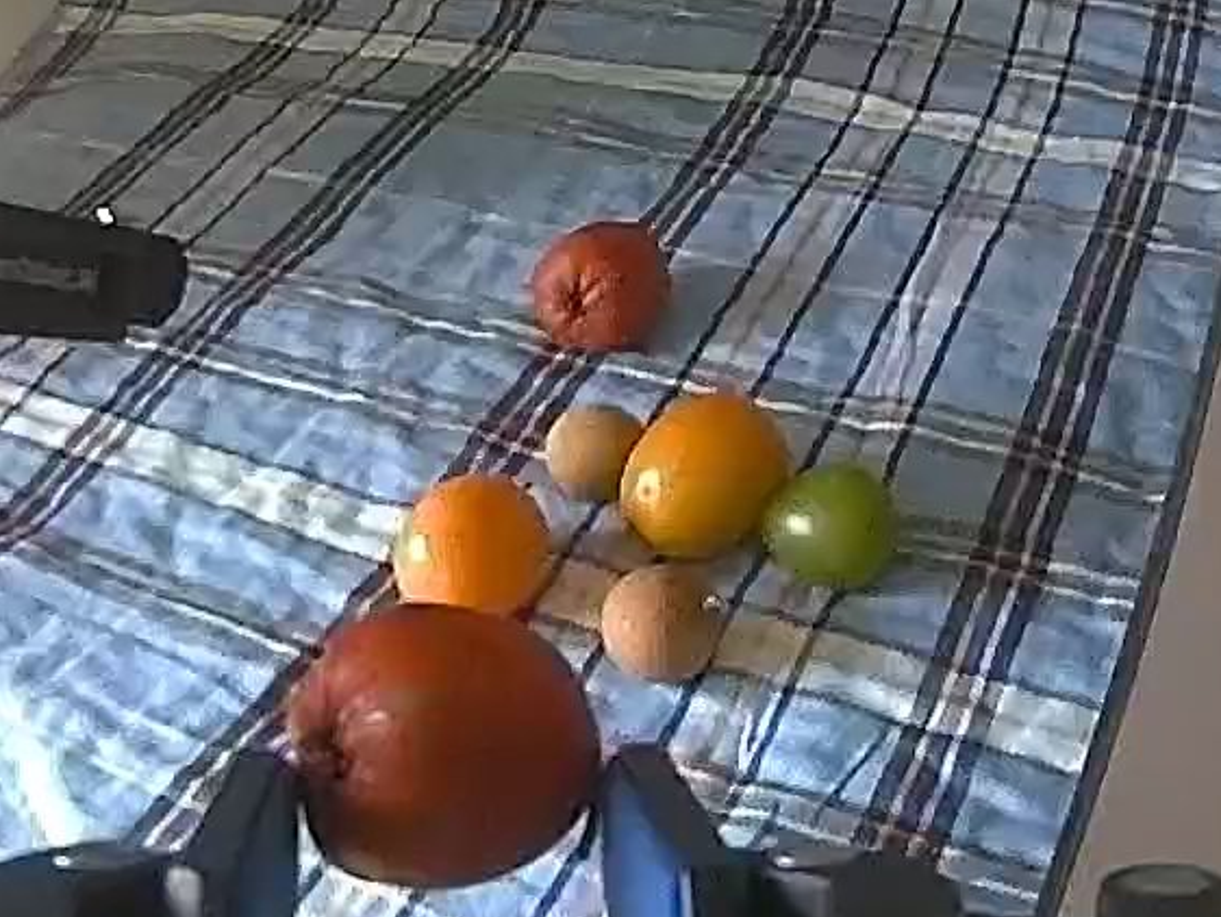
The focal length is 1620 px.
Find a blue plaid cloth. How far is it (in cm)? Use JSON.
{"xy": [850, 98], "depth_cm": 49.9}
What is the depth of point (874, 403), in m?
0.382
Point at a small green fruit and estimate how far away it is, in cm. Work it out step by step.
Pixel: (833, 526)
Edge pixels: (763, 528), (898, 528)
Size in pixels = 898 - 763 = 135 px
Physical size ≈ 2.9 cm
Depth = focal length · physical size / size in pixels = 1620 · 2.9 / 135 = 34.8 cm
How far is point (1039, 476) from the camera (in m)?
0.352
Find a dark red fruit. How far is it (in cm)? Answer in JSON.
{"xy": [448, 744], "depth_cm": 13.0}
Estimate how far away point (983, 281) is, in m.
0.411
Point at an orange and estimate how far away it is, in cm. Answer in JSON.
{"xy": [702, 472], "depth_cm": 34.0}
